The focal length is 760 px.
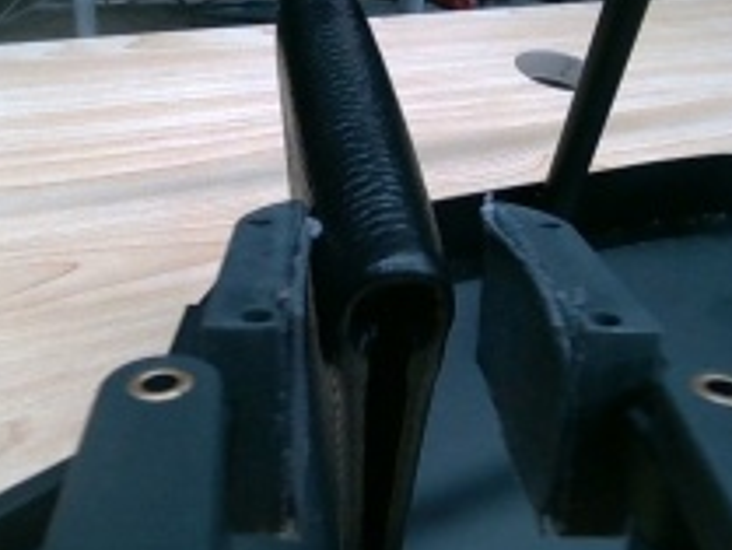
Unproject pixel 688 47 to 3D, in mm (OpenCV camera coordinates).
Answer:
(199, -142, 474)

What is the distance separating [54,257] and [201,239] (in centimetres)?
5.0

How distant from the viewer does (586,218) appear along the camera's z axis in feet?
0.934

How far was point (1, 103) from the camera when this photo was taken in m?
0.315

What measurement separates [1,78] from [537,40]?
29.6cm

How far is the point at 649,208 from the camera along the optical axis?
298mm

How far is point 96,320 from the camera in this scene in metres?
0.231

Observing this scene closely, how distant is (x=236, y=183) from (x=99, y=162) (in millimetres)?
55

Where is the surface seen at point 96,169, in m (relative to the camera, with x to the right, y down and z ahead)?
(-0.105, -0.041, 0.289)

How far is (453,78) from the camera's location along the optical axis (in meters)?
0.393

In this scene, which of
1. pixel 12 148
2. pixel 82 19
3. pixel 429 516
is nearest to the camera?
pixel 429 516

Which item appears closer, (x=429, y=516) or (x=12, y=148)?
(x=429, y=516)

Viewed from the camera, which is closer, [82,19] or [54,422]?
[54,422]

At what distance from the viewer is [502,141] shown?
35.1cm

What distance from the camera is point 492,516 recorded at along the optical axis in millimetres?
201

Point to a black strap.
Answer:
[351, 180]

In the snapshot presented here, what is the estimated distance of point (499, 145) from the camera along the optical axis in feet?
1.137

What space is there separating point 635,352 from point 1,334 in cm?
19.9
